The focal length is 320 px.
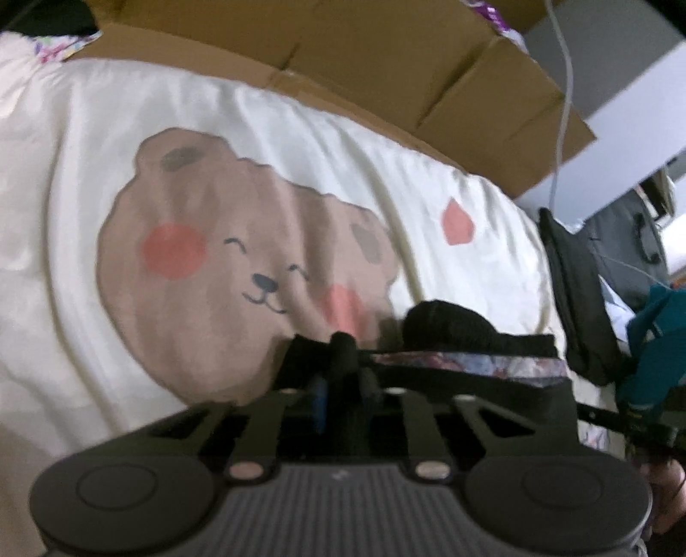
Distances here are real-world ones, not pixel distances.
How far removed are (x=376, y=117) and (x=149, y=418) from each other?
0.436 m

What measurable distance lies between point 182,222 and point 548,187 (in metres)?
0.568

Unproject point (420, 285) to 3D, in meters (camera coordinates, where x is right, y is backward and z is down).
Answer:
(0.066, -0.252, -0.013)

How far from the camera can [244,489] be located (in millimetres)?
52

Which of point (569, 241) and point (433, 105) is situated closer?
point (433, 105)

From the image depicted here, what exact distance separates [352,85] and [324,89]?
3.8 centimetres

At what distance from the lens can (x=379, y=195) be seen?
0.274 m

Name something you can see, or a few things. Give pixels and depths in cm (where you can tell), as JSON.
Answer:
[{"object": "white cable", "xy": [569, 85]}, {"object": "cream bear-print bedsheet", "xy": [215, 129], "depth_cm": 21.2}, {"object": "teal bag", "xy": [656, 343]}]

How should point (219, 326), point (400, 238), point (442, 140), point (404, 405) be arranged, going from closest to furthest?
point (404, 405) → point (219, 326) → point (400, 238) → point (442, 140)

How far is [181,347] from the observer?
143 millimetres

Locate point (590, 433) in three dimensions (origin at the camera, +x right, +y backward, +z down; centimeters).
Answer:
(38.9, -34.3, 20.5)

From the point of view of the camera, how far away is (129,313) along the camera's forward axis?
0.442 feet

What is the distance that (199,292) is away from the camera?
0.523 ft

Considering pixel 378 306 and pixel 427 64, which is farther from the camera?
pixel 427 64

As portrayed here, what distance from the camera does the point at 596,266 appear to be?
510 millimetres

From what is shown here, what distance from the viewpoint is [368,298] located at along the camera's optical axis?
22.0 cm

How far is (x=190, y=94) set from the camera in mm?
214

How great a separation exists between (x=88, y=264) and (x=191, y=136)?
0.127m
